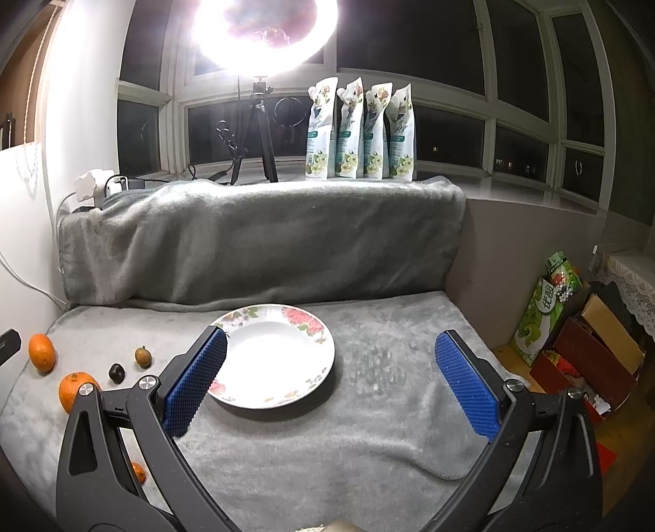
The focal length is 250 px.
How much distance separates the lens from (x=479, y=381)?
7.0 cm

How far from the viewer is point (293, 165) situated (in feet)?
3.468

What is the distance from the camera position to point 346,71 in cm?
89.5

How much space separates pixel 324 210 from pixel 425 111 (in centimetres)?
103.9

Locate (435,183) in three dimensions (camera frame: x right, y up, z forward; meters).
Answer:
(0.192, 0.135, 0.413)

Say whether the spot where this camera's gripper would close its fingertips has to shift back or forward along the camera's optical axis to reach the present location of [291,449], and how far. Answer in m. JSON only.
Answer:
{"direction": "forward", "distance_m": 0.062}

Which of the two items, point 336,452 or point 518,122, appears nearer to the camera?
point 336,452

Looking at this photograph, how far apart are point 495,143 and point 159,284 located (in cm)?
159.9

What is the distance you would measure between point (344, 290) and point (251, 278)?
158 mm

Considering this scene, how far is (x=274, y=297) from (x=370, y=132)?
39.3cm

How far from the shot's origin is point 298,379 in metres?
0.268

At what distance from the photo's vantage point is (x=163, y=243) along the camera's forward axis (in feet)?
1.135

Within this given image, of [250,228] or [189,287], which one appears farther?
[189,287]

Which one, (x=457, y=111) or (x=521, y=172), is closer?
(x=457, y=111)

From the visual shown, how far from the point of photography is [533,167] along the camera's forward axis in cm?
118.2

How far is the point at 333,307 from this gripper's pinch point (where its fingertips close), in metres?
0.286

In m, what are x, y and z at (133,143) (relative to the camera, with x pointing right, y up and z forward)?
(-0.759, 0.448, 0.682)

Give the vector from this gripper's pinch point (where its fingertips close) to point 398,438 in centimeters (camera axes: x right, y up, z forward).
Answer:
(6.7, -14.1, 6.6)

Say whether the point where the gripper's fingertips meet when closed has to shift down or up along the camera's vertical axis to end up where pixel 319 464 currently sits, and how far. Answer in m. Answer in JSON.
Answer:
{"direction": "down", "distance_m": 0.155}

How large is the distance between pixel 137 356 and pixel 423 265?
481 millimetres

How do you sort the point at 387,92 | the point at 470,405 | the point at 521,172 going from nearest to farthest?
1. the point at 470,405
2. the point at 387,92
3. the point at 521,172

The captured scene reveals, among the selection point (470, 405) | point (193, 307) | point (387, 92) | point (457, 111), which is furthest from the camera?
point (457, 111)

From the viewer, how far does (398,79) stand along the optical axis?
91.7cm

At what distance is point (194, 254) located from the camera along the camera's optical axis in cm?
36.2

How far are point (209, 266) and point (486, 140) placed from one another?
4.715 ft

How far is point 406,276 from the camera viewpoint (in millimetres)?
429

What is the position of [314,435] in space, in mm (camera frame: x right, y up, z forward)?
(-15, -178, 207)
